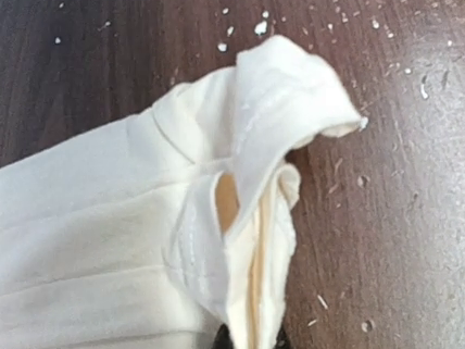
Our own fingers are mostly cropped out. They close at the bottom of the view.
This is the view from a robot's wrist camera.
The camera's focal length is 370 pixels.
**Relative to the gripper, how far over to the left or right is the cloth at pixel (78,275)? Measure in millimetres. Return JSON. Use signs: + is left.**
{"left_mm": 52}

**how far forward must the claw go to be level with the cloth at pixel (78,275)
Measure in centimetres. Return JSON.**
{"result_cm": 1}

